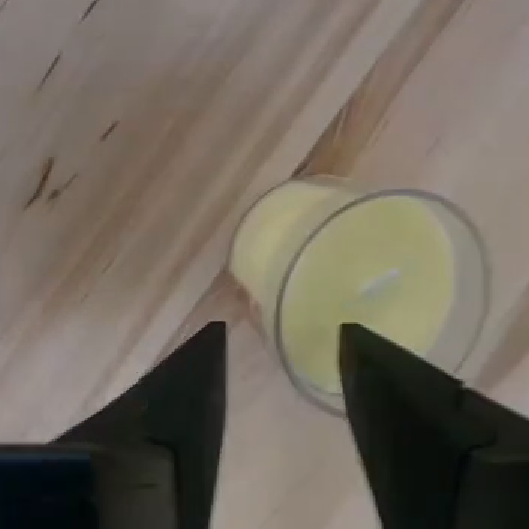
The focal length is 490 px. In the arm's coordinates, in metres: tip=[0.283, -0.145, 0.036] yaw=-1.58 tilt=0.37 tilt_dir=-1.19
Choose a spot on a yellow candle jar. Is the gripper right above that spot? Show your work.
Yellow candle jar: pixel (363, 289)
Going straight down, the gripper lands at: (282, 348)
Offset right in the image ≈ 0.017 m
Offset up in the image ≈ 0.014 m
Image right, in the arm's axes = (cos(yaw), sin(yaw)) = (cos(-1.58), sin(-1.58)) = (-0.009, -1.000)
Image up, in the arm's axes = (-sin(yaw), cos(yaw)) = (1.000, -0.009)
Move = offset right × image right + offset up × image up = 0.017 × (-0.009, -1.000) + 0.014 × (1.000, -0.009) = (0.014, -0.017) m
New position = tip + move = (0.283, -0.145) + (0.014, -0.017) = (0.297, -0.162) m
Length of the move = √(0.014² + (-0.017)²) = 0.022 m
Lined up (within 0.02 m)? 0.022 ≥ 0.02, so no
